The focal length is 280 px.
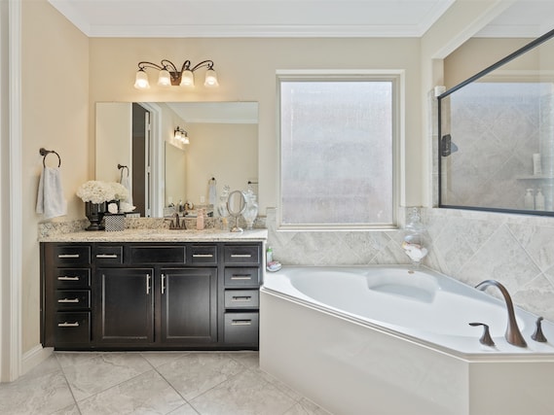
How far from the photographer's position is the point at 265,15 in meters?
2.33

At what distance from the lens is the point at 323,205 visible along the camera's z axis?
104 inches

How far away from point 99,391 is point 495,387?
2.10 meters

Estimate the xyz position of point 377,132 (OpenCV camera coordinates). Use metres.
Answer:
(0.96, -0.72, 2.63)

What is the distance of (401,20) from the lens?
94.1 inches

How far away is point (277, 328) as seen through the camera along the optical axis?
181 centimetres

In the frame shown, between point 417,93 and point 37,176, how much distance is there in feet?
10.4

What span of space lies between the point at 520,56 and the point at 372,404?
2196 mm

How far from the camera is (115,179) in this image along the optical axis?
101 inches

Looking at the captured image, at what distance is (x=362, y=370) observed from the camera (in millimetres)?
1411

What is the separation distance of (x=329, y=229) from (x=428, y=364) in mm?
1436

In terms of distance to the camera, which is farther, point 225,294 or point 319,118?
point 319,118

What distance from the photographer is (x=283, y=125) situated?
2.63m

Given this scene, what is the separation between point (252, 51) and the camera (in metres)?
2.51

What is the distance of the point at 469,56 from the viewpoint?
7.41ft

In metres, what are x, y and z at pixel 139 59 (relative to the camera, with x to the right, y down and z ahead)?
(-1.27, -1.36, 2.53)

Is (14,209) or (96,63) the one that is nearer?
(14,209)

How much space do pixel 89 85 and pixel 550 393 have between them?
370cm

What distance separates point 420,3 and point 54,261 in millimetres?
3448

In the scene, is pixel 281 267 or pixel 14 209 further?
pixel 281 267

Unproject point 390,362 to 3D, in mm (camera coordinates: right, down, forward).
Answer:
(545, 741, 1319)
